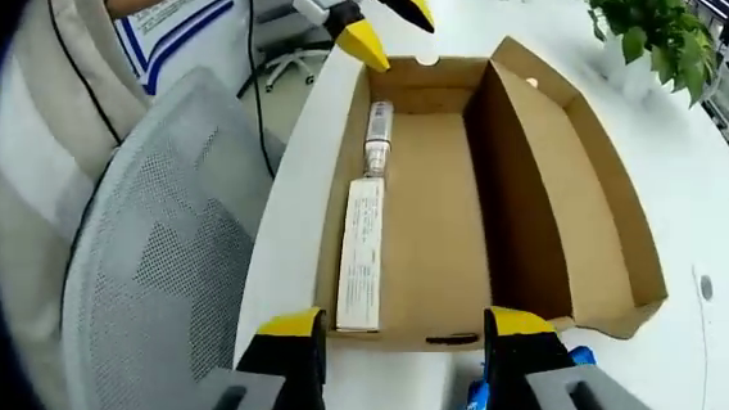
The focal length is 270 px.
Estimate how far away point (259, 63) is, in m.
1.89
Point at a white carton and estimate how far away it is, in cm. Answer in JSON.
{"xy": [358, 284], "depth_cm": 16.9}
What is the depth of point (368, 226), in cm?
19.4
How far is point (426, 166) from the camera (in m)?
0.30
